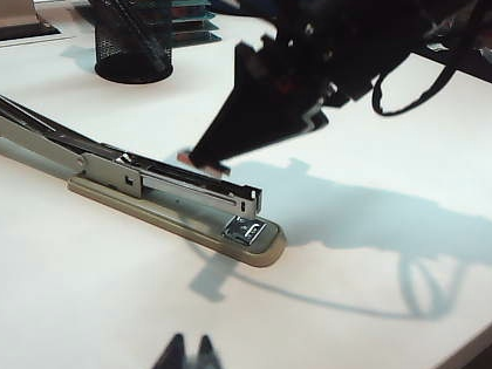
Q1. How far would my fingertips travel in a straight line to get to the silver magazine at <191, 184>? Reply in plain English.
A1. The distance from the fingertips to the silver magazine at <191, 184> is 0.252m.

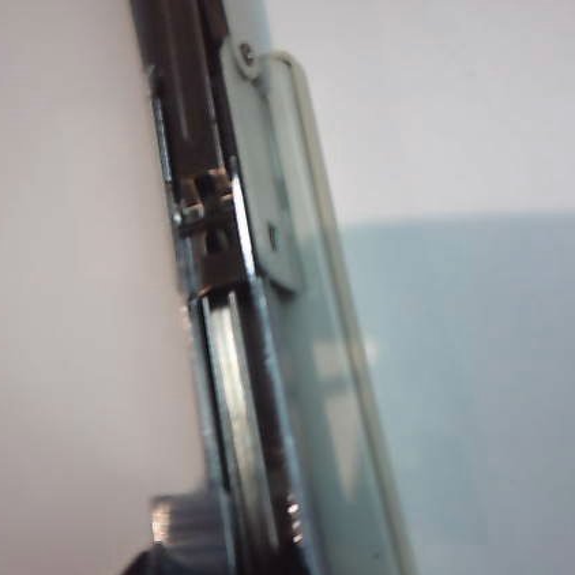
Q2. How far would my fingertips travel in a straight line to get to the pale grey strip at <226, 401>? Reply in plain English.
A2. The distance from the fingertips to the pale grey strip at <226, 401> is 0.027m.

